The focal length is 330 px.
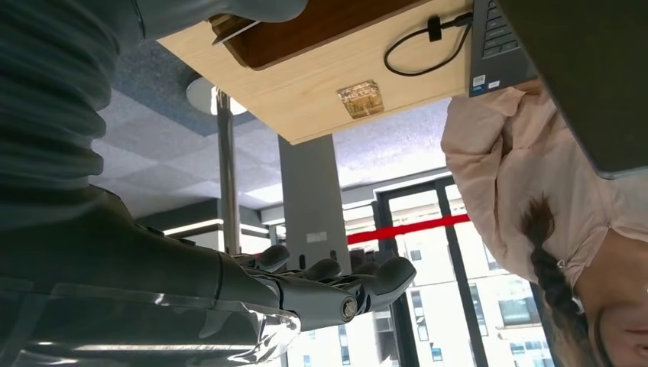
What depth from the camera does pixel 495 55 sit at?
0.43m

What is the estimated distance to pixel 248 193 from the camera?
317.2cm

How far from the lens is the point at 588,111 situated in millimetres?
178

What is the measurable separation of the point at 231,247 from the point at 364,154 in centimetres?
156.9

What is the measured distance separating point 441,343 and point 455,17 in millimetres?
3307

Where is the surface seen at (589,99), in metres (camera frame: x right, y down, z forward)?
(0.147, -0.049, 0.180)

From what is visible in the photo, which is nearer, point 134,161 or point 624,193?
point 624,193

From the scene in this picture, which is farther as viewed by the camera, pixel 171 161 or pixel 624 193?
pixel 171 161

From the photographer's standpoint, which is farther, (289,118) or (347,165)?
(347,165)

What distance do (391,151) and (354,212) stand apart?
3.770 ft

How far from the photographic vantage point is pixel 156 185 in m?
2.71

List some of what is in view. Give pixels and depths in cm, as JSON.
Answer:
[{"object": "card", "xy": [361, 99], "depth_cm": 50.8}]

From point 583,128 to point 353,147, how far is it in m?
2.34

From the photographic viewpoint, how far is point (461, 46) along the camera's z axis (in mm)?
411

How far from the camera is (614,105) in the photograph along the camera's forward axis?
0.17m

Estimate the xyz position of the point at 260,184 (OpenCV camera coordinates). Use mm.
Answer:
(-571, -30, 2999)

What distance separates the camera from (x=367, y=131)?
2.28 meters

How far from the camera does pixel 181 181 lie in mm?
2708
